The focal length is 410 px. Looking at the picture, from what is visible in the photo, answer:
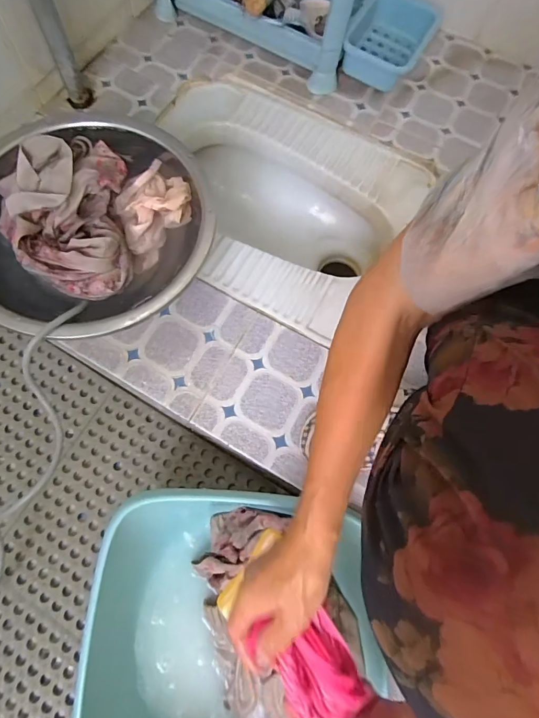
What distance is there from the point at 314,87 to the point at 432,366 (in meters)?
0.666

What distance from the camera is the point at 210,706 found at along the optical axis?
52.4 cm

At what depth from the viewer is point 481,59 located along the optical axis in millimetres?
775

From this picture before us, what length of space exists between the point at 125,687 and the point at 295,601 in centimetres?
31.0

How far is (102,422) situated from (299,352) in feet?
1.039

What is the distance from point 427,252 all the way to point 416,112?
58.7 cm

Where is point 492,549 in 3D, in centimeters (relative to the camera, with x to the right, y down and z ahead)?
(6.6, 5.7, 13.3)

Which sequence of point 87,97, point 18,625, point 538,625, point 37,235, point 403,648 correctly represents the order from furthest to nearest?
point 87,97, point 18,625, point 37,235, point 403,648, point 538,625

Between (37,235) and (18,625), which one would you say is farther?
(18,625)

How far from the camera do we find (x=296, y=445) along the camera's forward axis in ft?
1.742

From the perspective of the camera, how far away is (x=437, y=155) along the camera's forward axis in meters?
0.699

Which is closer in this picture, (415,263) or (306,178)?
(415,263)

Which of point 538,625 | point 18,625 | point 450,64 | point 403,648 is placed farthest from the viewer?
point 450,64

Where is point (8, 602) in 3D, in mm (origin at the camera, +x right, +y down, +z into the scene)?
(-347, 320, 546)

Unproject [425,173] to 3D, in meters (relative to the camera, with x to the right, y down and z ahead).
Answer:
(0.260, -0.314, 0.691)

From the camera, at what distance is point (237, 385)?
55.0cm

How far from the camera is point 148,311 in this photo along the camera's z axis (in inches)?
18.82

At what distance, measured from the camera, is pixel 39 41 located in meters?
0.602

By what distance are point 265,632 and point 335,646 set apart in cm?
6.3

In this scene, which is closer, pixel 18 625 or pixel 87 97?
pixel 18 625

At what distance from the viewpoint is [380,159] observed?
0.689 m

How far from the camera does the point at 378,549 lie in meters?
0.170

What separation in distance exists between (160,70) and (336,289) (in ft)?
1.714
